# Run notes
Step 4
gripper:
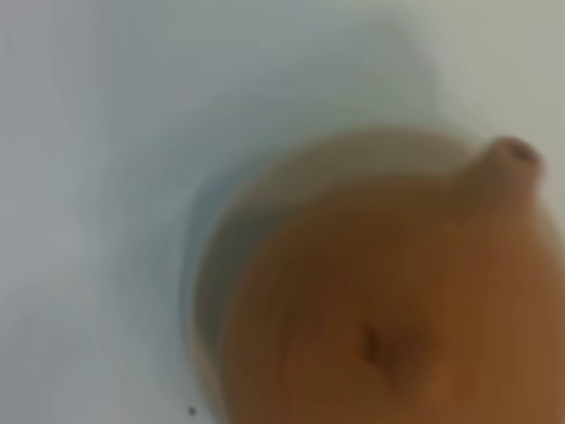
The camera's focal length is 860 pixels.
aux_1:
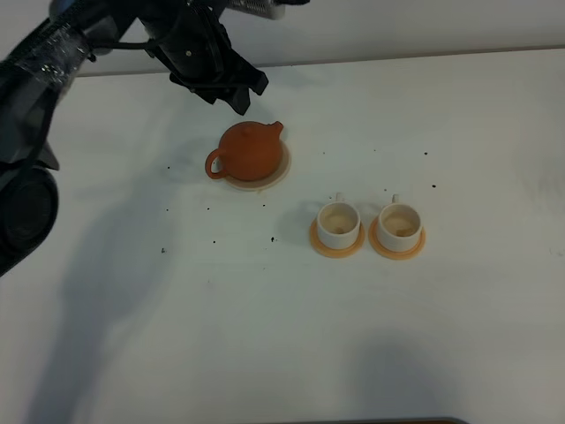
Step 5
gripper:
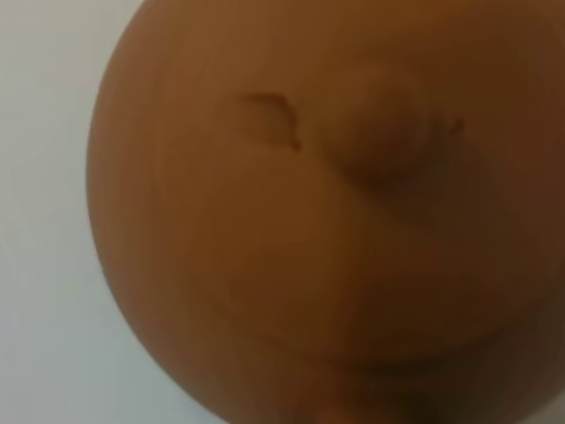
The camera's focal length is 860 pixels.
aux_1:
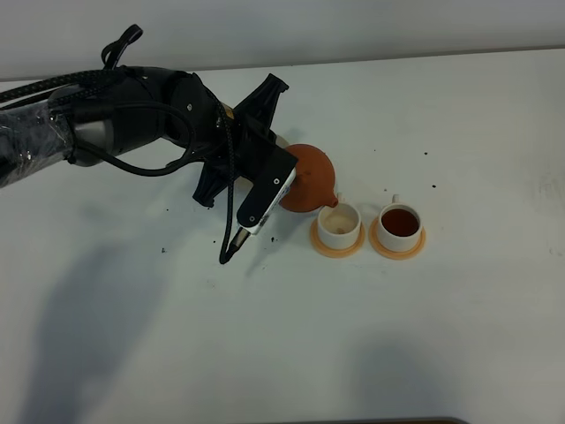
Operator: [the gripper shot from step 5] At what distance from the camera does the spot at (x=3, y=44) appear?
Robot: About 269 mm.
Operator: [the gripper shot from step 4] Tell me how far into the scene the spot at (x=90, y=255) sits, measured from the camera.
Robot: About 247 mm.
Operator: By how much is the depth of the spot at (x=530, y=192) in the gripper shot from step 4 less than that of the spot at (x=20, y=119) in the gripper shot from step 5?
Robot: 46 mm.
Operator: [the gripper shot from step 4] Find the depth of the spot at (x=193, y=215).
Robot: About 244 mm.
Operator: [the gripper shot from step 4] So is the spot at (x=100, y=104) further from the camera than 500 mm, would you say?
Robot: Nope.
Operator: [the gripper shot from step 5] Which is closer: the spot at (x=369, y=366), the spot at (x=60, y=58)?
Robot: The spot at (x=369, y=366).
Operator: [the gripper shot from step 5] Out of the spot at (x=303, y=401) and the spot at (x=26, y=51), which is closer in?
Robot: The spot at (x=303, y=401).
